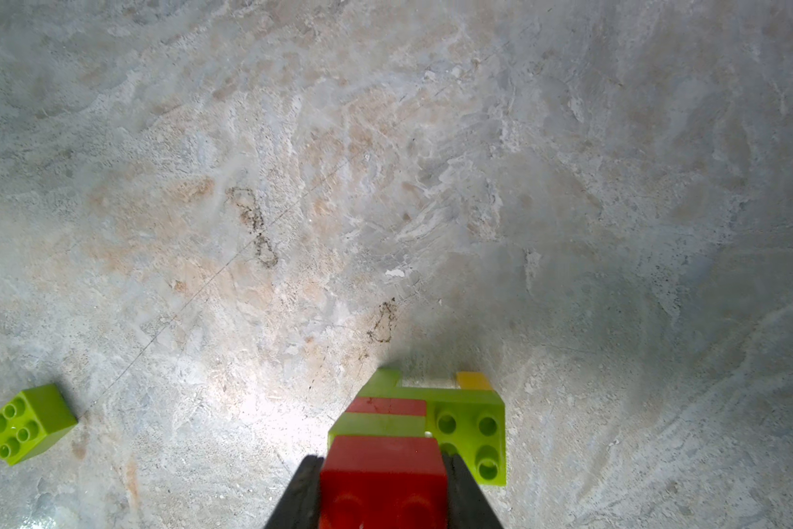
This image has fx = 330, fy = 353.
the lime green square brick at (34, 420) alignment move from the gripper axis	Left 21.4 cm and down 7.1 cm.
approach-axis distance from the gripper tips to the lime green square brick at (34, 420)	8.1 cm.
